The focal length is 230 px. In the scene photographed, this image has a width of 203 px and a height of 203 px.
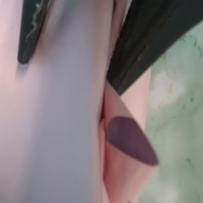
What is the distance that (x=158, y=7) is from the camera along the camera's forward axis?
81 mm

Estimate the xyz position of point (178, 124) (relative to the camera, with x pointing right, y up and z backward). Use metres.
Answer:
(0.038, -0.010, -0.152)

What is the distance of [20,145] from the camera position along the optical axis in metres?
0.091

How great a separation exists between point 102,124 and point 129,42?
2.8cm

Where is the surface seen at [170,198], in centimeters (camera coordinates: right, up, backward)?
(3.0, -4.3, -14.2)

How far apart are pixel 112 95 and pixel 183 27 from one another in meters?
0.027

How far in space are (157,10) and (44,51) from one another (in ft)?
0.136

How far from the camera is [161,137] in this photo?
0.152 metres

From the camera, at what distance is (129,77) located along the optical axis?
9.1cm

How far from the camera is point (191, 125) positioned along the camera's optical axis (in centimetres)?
15.0

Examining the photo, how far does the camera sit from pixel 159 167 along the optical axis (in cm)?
14.8

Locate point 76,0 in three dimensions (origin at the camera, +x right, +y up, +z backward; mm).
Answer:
(-9, 37, -89)

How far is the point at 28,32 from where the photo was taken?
0.084m

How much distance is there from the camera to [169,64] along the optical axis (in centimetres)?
16.4

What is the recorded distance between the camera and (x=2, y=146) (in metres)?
0.093
